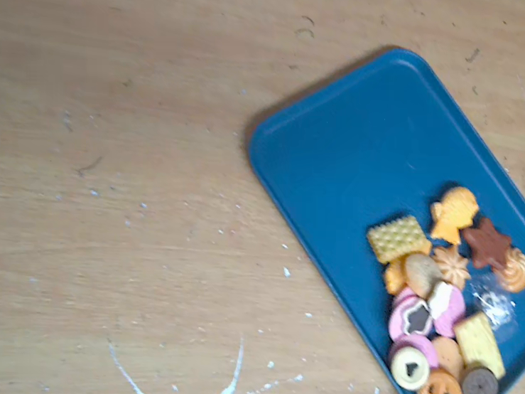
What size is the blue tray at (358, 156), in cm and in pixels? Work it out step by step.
Real size ≈ 31.2 cm
Edge pixels: (315, 91), (518, 378)
Apparent size = √((518 − 315)² + (378 − 91)²) = 352 px
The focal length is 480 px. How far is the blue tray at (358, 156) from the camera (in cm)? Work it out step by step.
Depth = focal length × real size ÷ apparent size = 480 × 31.2 ÷ 352 = 42.5 cm
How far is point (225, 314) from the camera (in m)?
0.382
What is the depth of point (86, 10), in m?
0.425
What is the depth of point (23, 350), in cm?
33.5
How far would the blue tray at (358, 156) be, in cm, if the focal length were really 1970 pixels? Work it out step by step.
Depth = focal length × real size ÷ apparent size = 1970 × 31.2 ÷ 352 = 174.6 cm
